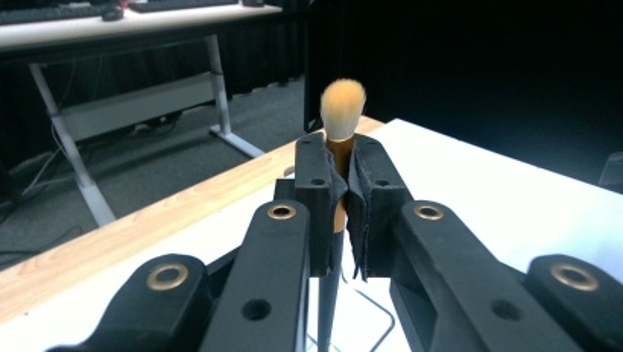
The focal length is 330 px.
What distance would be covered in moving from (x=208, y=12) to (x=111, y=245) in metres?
1.118

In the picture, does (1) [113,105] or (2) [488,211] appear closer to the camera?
(2) [488,211]

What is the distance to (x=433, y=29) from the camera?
1.029 meters

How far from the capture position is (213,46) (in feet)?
5.347

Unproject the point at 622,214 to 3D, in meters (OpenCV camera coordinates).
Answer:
(0.388, 0.048, 0.407)

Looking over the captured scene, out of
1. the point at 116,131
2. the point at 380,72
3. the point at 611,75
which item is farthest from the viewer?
the point at 116,131

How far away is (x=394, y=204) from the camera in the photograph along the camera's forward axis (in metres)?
0.083

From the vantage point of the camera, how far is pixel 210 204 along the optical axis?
1.486ft

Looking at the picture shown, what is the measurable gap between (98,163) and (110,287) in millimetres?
1721

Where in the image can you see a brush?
(341, 137)

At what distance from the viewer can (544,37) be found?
2.571ft

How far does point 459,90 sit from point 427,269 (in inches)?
42.39

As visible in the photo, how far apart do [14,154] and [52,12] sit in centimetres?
86.6

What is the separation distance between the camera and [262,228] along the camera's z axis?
70 millimetres

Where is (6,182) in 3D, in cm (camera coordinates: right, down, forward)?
(-126.4, 2.9, 136.4)

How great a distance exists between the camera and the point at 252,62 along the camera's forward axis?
2.431 metres

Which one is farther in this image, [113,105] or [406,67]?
[113,105]

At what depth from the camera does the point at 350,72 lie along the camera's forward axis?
4.652 feet
